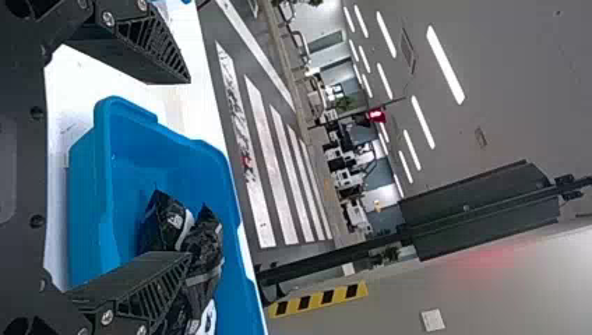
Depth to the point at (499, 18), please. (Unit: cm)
289.8 cm
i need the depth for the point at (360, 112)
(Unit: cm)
725.0 cm
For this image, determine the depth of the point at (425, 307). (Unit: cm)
211.0 cm
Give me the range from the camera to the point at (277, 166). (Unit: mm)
4023 mm
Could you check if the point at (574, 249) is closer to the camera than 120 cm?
No
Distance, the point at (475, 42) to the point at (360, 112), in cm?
384.5 cm
